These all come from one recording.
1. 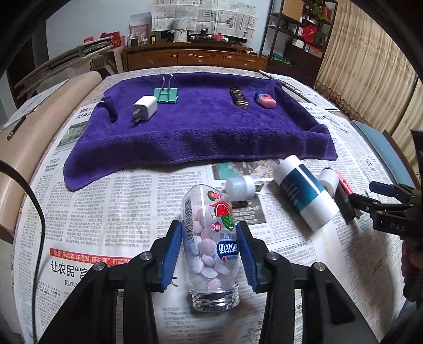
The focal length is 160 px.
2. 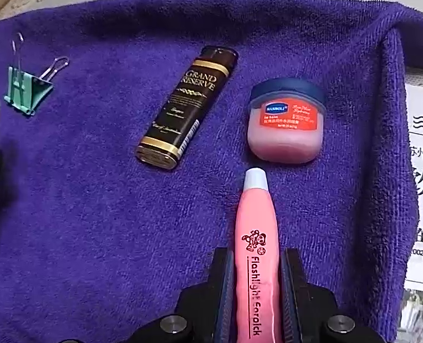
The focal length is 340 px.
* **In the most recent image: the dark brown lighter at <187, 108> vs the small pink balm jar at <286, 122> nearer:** The small pink balm jar.
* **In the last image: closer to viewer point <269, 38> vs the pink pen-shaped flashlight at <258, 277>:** The pink pen-shaped flashlight at <258, 277>.
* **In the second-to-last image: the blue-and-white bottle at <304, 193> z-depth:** 0.13 metres.
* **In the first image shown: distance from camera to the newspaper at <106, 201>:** 0.14 metres.
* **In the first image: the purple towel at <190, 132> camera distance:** 0.15 metres.
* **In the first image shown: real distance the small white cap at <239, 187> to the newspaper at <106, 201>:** 0.13 metres.
